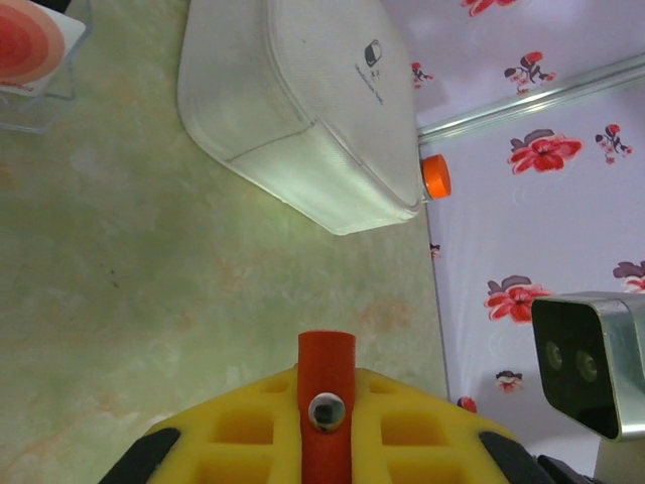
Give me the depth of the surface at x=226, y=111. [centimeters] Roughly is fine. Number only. 26
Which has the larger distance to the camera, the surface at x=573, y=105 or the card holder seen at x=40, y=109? surface at x=573, y=105
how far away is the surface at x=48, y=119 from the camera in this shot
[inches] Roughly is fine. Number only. 8
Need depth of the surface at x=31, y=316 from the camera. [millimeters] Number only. 180
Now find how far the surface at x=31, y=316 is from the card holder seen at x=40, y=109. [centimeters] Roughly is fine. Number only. 10
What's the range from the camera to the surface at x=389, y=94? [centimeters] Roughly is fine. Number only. 38
